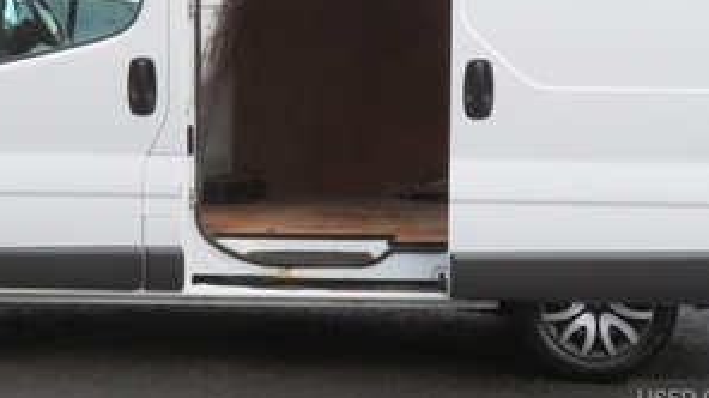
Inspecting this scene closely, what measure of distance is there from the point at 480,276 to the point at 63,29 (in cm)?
198

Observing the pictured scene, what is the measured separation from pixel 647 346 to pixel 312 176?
8.34ft

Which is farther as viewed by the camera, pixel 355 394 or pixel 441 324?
pixel 441 324

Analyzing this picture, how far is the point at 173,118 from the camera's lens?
6526 mm

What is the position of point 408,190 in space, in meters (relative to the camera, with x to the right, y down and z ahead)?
(0.29, -0.05, 8.79)

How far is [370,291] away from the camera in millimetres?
6714

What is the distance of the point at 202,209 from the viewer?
7443 millimetres

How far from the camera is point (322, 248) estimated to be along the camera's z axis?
691cm

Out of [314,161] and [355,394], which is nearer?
[355,394]

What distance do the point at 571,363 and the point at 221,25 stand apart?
2302 millimetres

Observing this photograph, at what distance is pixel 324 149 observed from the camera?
8.89 meters

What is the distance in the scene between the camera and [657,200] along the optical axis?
6.52m

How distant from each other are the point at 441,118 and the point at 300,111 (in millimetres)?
771

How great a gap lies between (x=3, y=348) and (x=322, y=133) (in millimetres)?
2407

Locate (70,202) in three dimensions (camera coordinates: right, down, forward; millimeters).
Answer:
(-1164, 16, 6581)

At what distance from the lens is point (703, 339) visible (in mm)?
7874

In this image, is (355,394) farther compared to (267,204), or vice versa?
(267,204)

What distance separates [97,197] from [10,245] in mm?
420

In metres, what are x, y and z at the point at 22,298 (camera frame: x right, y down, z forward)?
(-1.40, 0.42, 6.78)

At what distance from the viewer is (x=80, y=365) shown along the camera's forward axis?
275 inches

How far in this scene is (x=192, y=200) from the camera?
668cm
